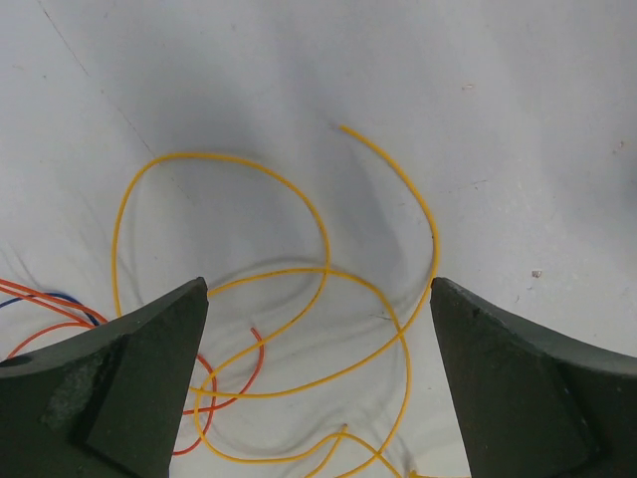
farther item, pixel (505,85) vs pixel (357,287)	Pixel (357,287).
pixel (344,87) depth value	16.5 cm.
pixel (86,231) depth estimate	19.5 cm.
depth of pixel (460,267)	17.5 cm.
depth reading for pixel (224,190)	18.1 cm.
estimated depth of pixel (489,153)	16.3 cm.
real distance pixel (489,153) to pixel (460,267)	5.1 cm.
